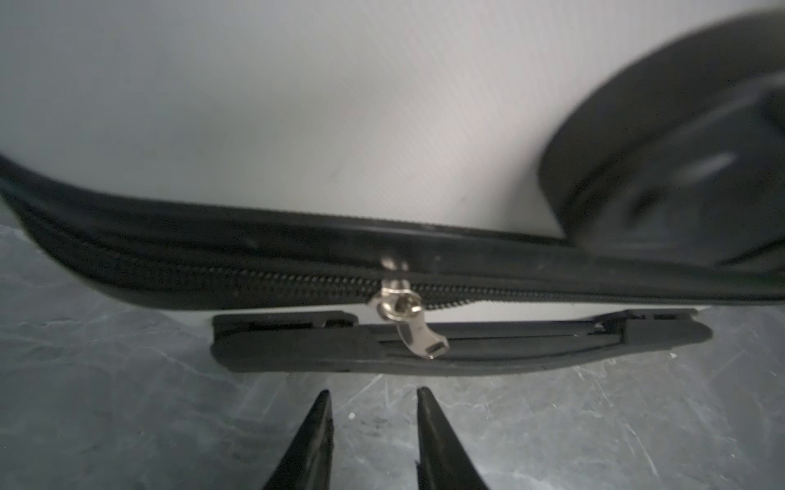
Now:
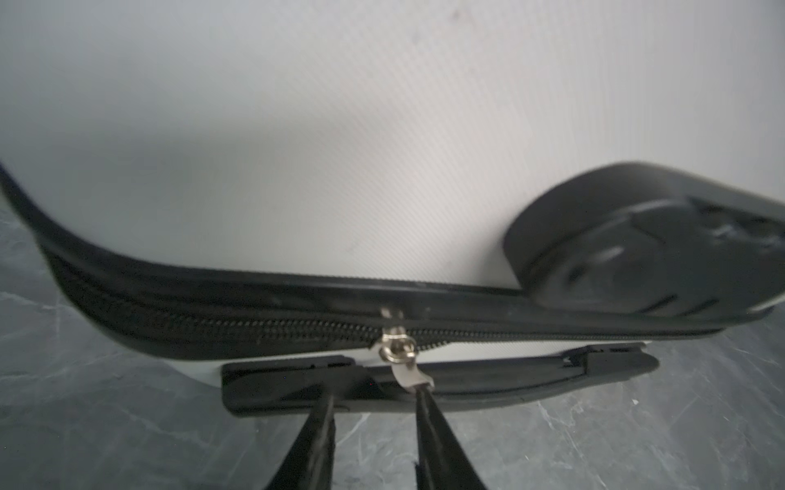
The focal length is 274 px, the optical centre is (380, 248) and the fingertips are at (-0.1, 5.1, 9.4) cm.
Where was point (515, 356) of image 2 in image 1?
[541, 319]
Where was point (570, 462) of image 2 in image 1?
[600, 411]
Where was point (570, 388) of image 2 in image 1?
[601, 356]
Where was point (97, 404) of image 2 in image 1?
[138, 347]
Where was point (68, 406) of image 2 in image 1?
[112, 348]
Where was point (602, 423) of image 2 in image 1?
[636, 375]
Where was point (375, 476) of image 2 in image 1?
[402, 418]
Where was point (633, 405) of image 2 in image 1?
[670, 359]
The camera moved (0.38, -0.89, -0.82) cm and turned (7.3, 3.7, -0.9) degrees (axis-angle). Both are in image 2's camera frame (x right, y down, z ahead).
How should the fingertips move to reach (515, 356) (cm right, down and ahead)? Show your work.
Same point in image 1: (541, 319)
Lens distortion: small
Without the rotation = (541, 319) rotated by (-7.3, -3.7, 0.9) degrees = (523, 357)
Parallax in x = 523 - 515 = 8 px, too small to triangulate
Estimated depth: about 14.1 cm
Right of the camera: about 7.0 cm
Down from the camera: about 5.2 cm
Offset = (right, down, depth) - fingertips = (7.0, 5.2, 14.1) - (-0.1, 5.1, 9.4) = (7.1, 0.1, 4.7) cm
Is that point where the fingertips would close? no
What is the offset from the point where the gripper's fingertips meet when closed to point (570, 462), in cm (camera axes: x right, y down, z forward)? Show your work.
Same point in image 1: (600, 411)
Lens distortion: small, but non-square pixels can throw off triangulation
Estimated depth: about 18.4 cm
Right of the camera: about 12.9 cm
Down from the camera: about 13.5 cm
Offset = (right, down, depth) - fingertips = (12.9, 13.5, 18.4) - (-0.1, 5.1, 9.4) = (13.0, 8.4, 9.0) cm
Is that point where the fingertips would close? no
